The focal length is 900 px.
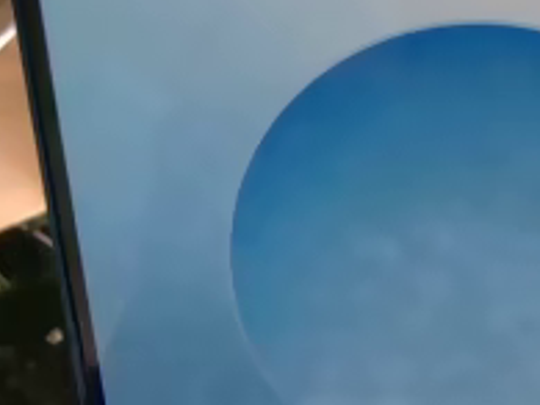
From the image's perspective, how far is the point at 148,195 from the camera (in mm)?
84

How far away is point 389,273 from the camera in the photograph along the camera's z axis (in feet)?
0.268

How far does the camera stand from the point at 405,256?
0.081 m

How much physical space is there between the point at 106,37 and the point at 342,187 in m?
0.023

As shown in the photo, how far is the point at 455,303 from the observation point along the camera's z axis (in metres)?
0.081

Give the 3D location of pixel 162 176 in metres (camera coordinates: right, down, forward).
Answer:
(-0.009, -0.002, 0.083)

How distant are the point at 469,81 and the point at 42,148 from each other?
0.037 m

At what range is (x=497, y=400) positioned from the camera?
84mm

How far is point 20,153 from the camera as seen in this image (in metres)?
0.808

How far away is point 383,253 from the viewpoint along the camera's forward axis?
81 mm

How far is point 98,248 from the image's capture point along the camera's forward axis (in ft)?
0.284

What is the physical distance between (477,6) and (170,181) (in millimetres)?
31

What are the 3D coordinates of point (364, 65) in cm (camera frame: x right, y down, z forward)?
(0.8, -1.1, 7.6)

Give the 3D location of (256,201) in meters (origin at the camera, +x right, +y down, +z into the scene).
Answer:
(-0.001, 0.000, 0.082)

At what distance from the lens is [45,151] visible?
85 mm
